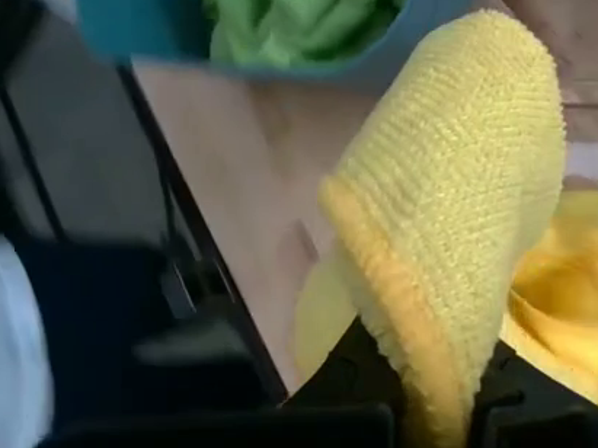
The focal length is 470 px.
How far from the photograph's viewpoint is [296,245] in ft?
1.330

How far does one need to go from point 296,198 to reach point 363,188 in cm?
32.5

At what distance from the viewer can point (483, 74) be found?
9.1 cm

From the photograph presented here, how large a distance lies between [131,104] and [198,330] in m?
0.260

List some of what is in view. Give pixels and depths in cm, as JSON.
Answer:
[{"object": "yellow microfiber towel", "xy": [459, 191], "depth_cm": 8.0}]

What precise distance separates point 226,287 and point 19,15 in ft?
1.678

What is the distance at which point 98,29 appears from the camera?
1.259 feet

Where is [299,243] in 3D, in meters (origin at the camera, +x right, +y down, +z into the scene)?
(0.001, 0.017, 0.404)

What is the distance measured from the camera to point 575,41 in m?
0.276

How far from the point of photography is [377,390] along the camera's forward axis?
0.063 m

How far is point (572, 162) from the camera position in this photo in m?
0.278

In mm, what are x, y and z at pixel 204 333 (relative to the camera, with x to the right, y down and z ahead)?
(-82, 98, 435)

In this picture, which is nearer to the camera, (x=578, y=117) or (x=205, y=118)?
(x=578, y=117)

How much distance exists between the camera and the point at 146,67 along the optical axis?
519 millimetres

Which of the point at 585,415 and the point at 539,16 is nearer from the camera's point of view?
the point at 585,415

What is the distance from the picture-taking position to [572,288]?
20.2 cm

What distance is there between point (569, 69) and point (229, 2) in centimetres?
22.1

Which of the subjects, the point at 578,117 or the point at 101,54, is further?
the point at 101,54
